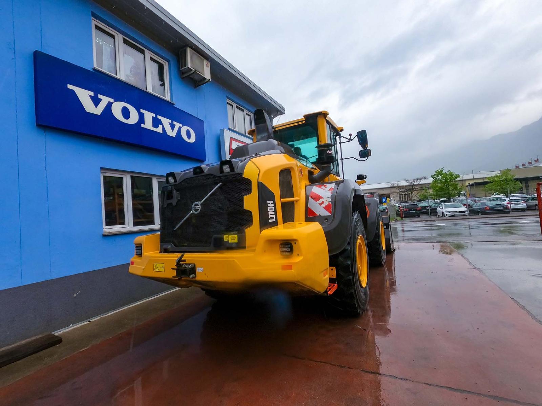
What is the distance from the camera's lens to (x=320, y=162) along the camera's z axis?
3.31m

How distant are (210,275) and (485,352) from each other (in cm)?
244

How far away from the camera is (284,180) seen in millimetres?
2848

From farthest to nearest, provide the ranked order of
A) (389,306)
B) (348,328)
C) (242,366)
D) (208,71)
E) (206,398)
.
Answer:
1. (208,71)
2. (389,306)
3. (348,328)
4. (242,366)
5. (206,398)

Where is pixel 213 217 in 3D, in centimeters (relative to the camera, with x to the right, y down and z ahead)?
(-55, 13, 265)

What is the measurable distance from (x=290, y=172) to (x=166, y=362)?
224 centimetres

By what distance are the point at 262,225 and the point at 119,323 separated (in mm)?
2742

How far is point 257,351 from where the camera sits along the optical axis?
8.92ft

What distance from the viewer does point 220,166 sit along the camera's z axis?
8.55 ft

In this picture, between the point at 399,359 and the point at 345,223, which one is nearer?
the point at 399,359

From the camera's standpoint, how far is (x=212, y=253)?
2.54 metres

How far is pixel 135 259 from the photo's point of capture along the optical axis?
9.68 ft

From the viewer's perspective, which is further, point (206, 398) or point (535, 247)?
point (535, 247)

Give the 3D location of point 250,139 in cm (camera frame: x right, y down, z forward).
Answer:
(-64, -194, 855)

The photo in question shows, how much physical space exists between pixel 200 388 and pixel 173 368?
0.47 m

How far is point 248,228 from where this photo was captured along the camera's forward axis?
245 centimetres

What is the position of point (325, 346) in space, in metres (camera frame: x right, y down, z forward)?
(0.52, 1.39, 2.68)

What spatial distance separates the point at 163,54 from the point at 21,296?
4.84m

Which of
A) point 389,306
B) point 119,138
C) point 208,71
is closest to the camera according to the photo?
point 389,306

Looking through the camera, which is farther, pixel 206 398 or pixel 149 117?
pixel 149 117

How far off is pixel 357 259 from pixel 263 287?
1.57 meters

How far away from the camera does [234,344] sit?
2889 mm

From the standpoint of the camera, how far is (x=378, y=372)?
2211 mm
